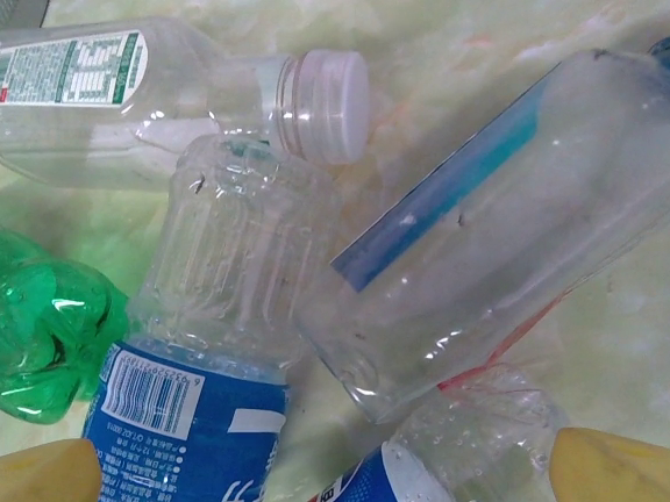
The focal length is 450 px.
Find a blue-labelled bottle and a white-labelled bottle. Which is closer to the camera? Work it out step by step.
Blue-labelled bottle: at (186, 418), depth ≈ 12.6 cm
White-labelled bottle: at (95, 105), depth ≈ 16.5 cm
Comparison: 12.6 < 16.5
Closer: blue-labelled bottle
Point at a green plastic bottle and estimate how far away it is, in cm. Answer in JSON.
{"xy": [30, 320], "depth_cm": 15.7}
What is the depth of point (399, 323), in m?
0.124
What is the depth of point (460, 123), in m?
0.185
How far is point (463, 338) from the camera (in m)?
0.125
